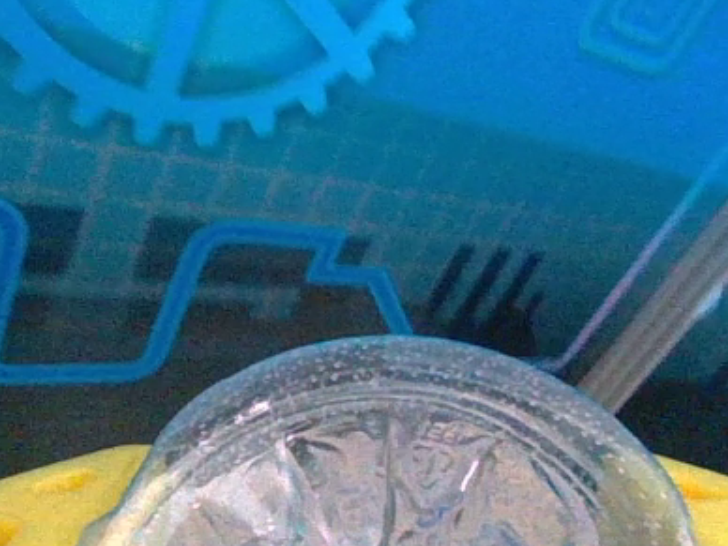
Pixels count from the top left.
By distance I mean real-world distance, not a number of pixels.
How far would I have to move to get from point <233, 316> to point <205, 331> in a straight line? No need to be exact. 1 in
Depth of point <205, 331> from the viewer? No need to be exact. 22 in
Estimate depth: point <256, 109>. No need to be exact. 17 in
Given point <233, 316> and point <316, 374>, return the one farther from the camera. Point <233, 316>
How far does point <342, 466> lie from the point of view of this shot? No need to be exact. 3 in
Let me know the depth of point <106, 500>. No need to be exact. 3 in
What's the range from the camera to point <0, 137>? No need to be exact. 15 in
